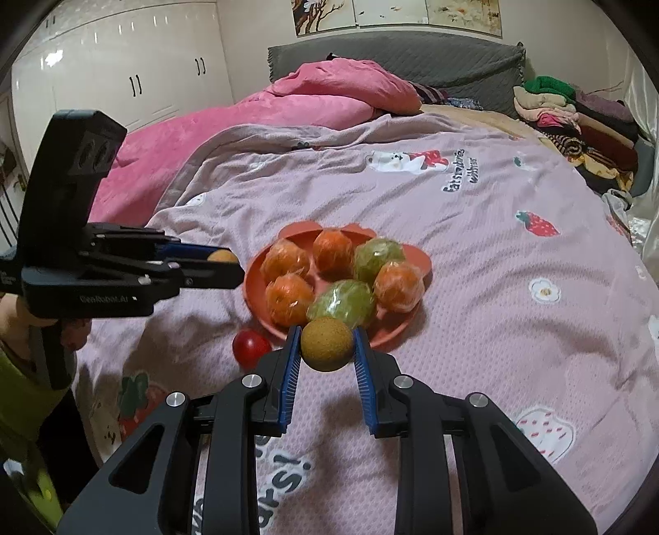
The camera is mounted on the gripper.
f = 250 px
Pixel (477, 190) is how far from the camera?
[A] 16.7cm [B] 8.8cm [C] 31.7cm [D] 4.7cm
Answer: [C] 31.7cm
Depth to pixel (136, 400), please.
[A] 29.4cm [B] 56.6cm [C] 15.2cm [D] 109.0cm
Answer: [C] 15.2cm
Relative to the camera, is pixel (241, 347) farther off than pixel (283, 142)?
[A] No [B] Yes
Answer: [A] No
